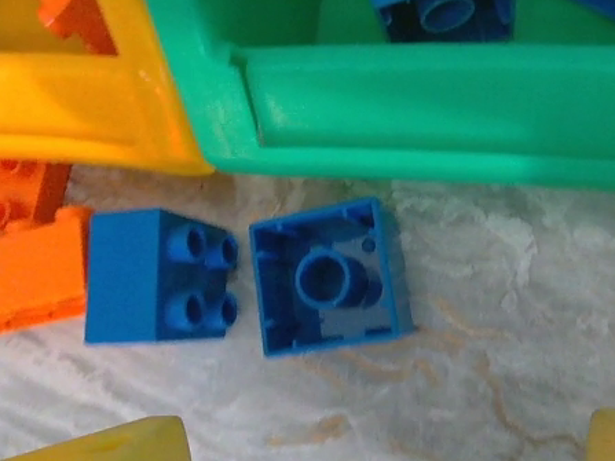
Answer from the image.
Across the image, toward the studs-up blue lego located at column 157, row 277, which way does the overturned blue lego located at column 329, row 280 need to go? Left or right?
Answer: left
Where is the overturned blue lego located at column 329, row 280 relative to the green bin located at column 490, row 112 in the image, left or right?
Answer: left
Which vertical direction in the frame gets the green bin located at column 490, row 112 over to the studs-up blue lego located at column 157, row 277?
Answer: down
With respect to the picture, does the green bin located at column 490, row 112 head down or up to reach the overturned blue lego located at column 329, row 280?
Answer: down
